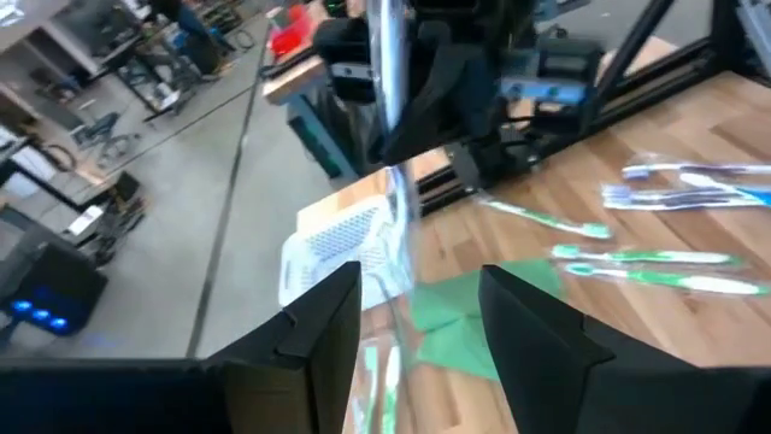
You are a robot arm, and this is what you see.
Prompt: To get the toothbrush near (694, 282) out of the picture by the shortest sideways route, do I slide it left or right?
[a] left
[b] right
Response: b

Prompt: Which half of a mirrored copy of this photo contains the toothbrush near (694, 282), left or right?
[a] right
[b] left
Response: b

